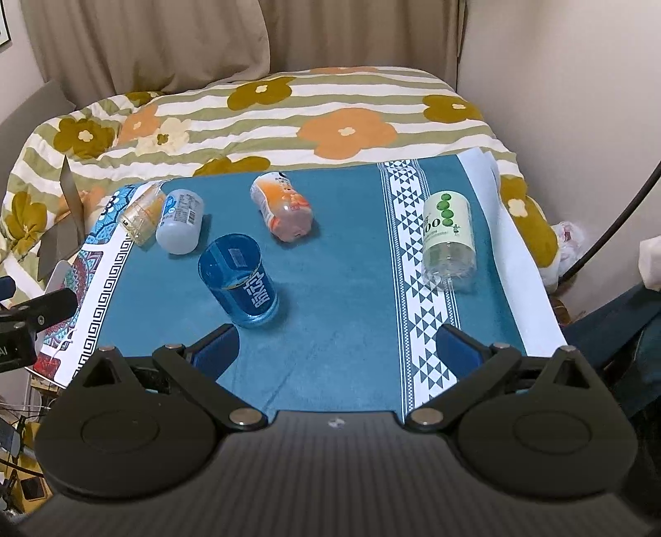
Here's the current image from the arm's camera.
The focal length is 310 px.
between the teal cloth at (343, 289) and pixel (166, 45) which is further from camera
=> pixel (166, 45)
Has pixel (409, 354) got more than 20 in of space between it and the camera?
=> Nope
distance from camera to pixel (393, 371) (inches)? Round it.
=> 11
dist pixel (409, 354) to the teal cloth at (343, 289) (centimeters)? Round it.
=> 11
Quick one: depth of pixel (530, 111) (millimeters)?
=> 779
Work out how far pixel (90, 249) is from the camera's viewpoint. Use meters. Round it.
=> 0.42
